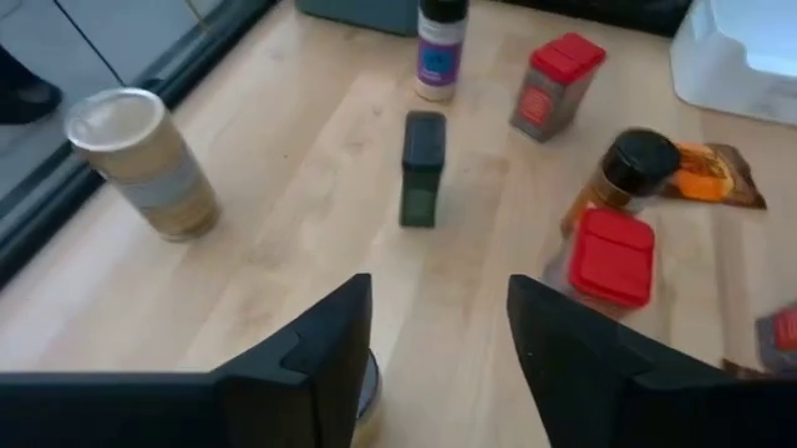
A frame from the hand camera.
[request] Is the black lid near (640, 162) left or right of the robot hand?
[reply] The answer is right.
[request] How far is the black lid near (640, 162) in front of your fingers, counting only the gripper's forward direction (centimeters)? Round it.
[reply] About 16 cm.
